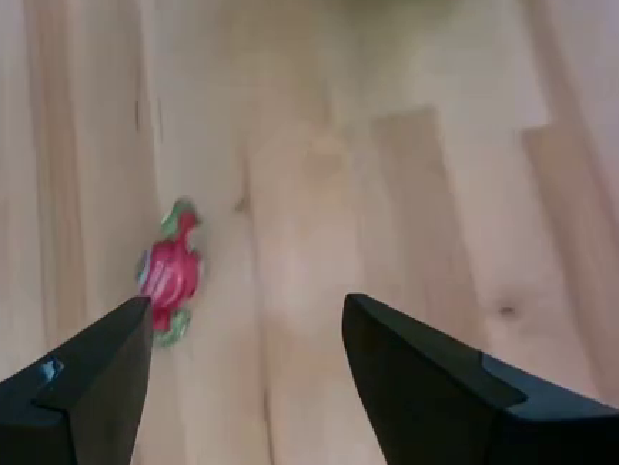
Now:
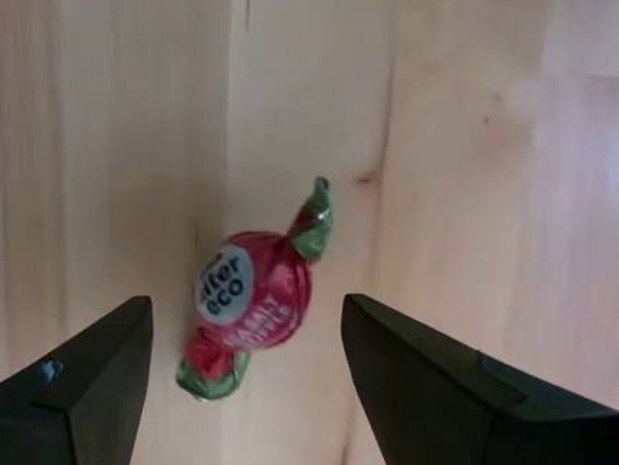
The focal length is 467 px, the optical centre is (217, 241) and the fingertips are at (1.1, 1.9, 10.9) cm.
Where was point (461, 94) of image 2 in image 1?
[287, 147]
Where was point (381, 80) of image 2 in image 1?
[237, 151]
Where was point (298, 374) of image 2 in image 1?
[221, 332]
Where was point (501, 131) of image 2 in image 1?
[319, 162]
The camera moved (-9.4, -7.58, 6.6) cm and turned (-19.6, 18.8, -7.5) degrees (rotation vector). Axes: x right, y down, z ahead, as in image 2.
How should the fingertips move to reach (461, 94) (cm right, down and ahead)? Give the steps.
Same point in image 1: (287, 147)
Lens distortion: small
With the camera's turn undone = (287, 147) rotated by (19.6, -18.8, 7.5) degrees = (155, -39)
Parallax in x = 155 - 461 = -306 px
Pixels from centre = 155 - 217 = -62 px
Depth = (focal length · move right - pixels from centre · move ahead) / parallax = (467 · (-9.4) - (-62) · 6.6) / (-306) = (-4389.8 - (-409.2)) / (-306) = -3980.6 / (-306) = 13.0 cm
Right of the camera = (x - centre x) · depth / focal length = (461 - 217) · 13.0 / 467 = 6.8 cm
Down from the camera = (y - centre y) · depth / focal length = (94 - 241) · 13.0 / 467 = -4.1 cm
Offset = (right, down, depth) - fingertips = (6.8, -4.1, 13.0) - (1.1, 1.9, 10.9) = (5.7, -6.0, 2.1) cm
Would the fingertips close on that exact spot? no
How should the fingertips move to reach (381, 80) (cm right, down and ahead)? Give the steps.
Same point in image 1: (237, 151)
Lens distortion: small
With the camera's turn undone = (237, 151) rotated by (19.6, -18.8, 7.5) degrees = (96, -50)
Parallax in x = 96 - 381 = -285 px
Pixels from centre = 96 - 217 = -121 px
Depth = (focal length · move right - pixels from centre · move ahead) / parallax = (467 · (-9.4) - (-121) · 6.6) / (-285) = (-4389.8 - (-798.6)) / (-285) = -3591.2 / (-285) = 12.6 cm
Right of the camera = (x - centre x) · depth / focal length = (381 - 217) · 12.6 / 467 = 4.4 cm
Down from the camera = (y - centre y) · depth / focal length = (80 - 241) · 12.6 / 467 = -4.3 cm
Offset = (right, down, depth) - fingertips = (4.4, -4.3, 12.6) - (1.1, 1.9, 10.9) = (3.3, -6.2, 1.7) cm
Would the fingertips close on that exact spot? no
